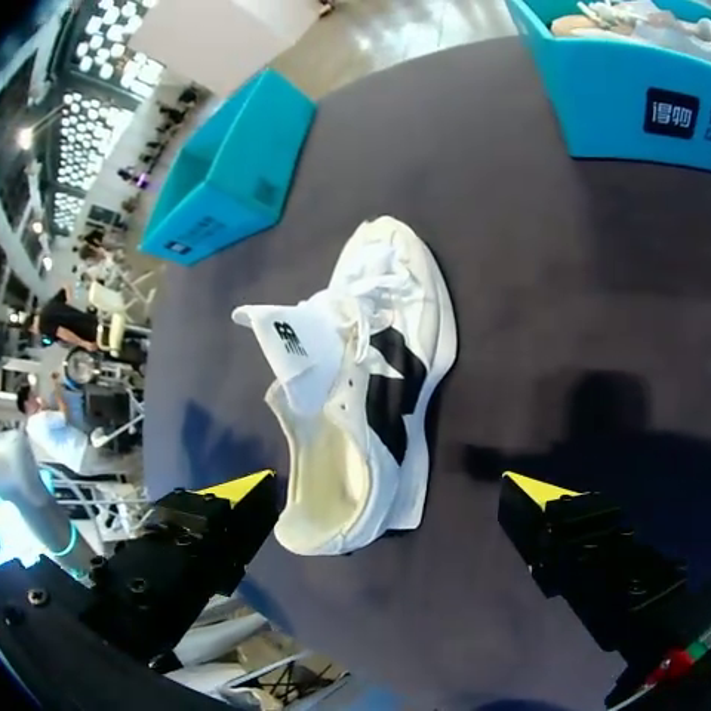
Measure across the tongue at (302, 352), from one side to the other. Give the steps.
True size ≈ 5.9 cm
Edge pixels: (272, 306), (329, 393)
Apparent size = √((329 − 272)² + (393 − 306)²) = 104 px
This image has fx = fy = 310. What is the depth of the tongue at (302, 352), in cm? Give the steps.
Distance = focal length × true size ÷ apparent size = 310 × 5.9 ÷ 104 = 17.6 cm
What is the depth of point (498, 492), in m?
0.230
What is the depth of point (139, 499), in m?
2.363
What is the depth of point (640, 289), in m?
0.186
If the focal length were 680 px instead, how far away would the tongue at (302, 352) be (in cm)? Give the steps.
Distance = focal length × true size ÷ apparent size = 680 × 5.9 ÷ 104 = 38.6 cm
